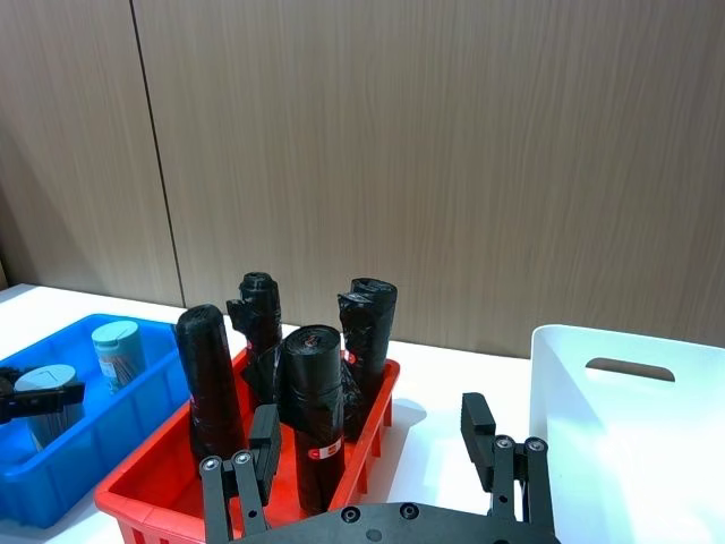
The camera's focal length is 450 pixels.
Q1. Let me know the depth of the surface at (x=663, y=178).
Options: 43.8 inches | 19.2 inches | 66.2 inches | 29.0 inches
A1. 19.2 inches

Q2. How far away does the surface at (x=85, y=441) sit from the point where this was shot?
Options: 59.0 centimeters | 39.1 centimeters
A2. 39.1 centimeters

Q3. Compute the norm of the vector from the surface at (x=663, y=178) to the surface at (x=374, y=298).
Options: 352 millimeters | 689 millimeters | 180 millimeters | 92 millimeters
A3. 352 millimeters

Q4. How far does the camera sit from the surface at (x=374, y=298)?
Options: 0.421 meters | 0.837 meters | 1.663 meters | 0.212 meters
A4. 0.421 meters

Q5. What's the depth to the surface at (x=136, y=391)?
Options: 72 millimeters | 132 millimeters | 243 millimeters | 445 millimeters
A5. 445 millimeters

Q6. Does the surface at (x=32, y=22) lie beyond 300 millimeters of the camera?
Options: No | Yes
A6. Yes

